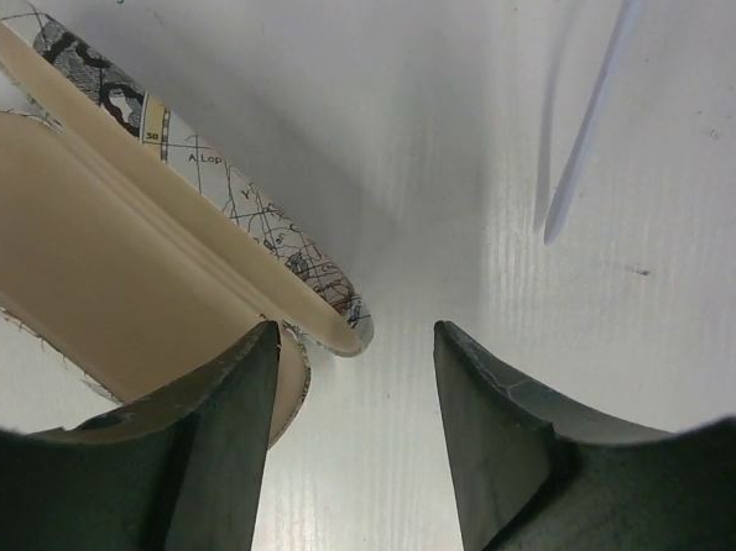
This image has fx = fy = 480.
- Which one is more in the foreground, the point at [260, 399] or the point at [641, 114]?
- the point at [260, 399]
- In terms of distance from the camera, does the point at [511, 93] exceed the point at [19, 400]?
- no
- Report the point-to-point distance between the point at [110, 290] and the point at [511, 93]. A rough figure will do. Spell it out.
- six inches
- How far are the point at [641, 114] and the point at [656, 419] from each other? A rough figure will do. Spell it out.
- five inches
- I wonder if the point at [656, 419] is further away from the camera than the point at [10, 268].
- yes
- What's the range from the camera to the point at [110, 290]? A rough figure will do. Spell it out.
- six inches
- If I drew a straight line from the point at [260, 399] to the point at [19, 400], how long would it be? A rough figure will do. Spell it out.
- seven inches
